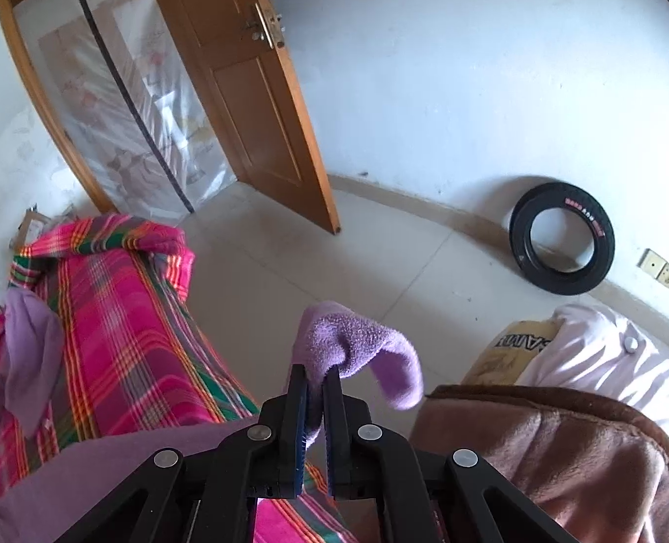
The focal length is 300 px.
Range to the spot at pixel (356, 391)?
It's 85.0 cm away.

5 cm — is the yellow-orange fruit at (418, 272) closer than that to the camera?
I'd need a view that shows the yellow-orange fruit, and this one doesn't.

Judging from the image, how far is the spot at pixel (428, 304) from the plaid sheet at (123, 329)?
Around 92.9 cm, point to point.

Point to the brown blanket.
(556, 451)

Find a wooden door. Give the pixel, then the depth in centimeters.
(246, 93), 108.6 cm

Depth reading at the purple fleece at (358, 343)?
The camera is 12.1 cm from the purple fleece at (358, 343).

